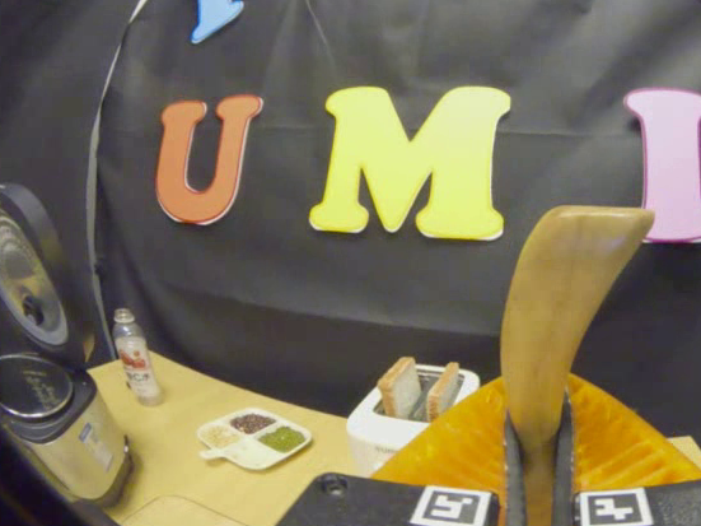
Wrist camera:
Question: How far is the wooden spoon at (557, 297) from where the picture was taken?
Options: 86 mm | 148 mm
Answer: 86 mm

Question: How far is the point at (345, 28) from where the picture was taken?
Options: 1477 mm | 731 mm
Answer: 731 mm

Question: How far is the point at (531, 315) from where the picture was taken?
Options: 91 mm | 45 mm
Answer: 91 mm

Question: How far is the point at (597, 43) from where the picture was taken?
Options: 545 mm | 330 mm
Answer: 545 mm

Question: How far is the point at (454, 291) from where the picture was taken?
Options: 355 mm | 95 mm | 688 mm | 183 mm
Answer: 688 mm

